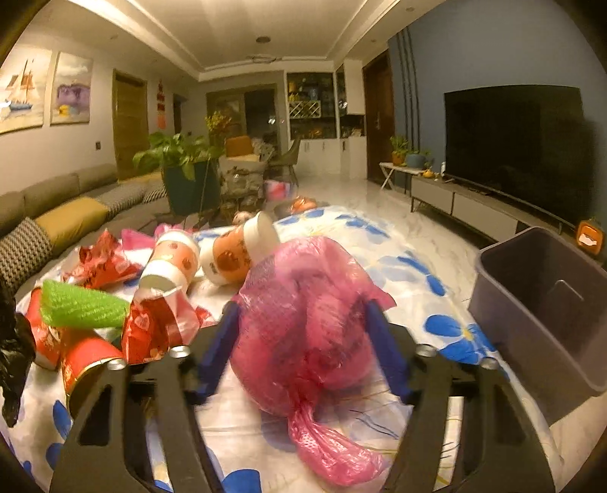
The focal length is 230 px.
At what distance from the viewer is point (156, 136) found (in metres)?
0.528

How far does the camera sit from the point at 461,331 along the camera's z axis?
6.73 inches

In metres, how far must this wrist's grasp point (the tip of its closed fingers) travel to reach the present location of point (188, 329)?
0.086

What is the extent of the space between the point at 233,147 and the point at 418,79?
101.86 inches

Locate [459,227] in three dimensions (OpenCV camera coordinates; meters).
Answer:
(1.437, -0.189, 1.795)

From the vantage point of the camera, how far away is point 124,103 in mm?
2006

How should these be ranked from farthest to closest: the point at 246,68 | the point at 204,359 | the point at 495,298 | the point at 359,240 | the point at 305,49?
the point at 246,68, the point at 305,49, the point at 359,240, the point at 495,298, the point at 204,359

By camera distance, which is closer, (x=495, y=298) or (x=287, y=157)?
(x=495, y=298)

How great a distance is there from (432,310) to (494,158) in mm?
1842

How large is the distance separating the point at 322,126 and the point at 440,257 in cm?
417.9

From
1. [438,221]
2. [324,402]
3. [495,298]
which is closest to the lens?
[324,402]

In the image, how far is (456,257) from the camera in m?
1.349

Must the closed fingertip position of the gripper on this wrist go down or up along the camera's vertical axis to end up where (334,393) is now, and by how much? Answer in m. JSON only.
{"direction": "down", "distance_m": 0.054}

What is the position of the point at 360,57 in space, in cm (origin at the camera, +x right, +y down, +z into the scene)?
(108.0, -353.9, 318.0)

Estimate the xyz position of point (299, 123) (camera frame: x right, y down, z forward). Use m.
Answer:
(-0.067, -2.661, 4.540)

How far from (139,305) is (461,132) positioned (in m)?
2.302

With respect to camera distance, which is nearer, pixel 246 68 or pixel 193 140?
pixel 193 140

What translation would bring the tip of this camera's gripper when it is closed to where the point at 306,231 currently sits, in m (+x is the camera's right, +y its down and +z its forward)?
(0.005, -0.063, 0.239)

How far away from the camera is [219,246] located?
23.7 centimetres

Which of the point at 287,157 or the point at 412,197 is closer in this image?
the point at 412,197

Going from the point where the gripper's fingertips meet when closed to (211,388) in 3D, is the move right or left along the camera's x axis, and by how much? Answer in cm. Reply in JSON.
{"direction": "left", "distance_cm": 3.1}

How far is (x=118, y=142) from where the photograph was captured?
6.722 ft

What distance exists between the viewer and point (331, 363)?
0.349ft

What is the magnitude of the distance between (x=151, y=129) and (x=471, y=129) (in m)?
4.171

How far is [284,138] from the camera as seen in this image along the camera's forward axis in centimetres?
466.9

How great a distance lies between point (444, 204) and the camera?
1.684 metres

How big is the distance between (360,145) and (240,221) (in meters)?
4.147
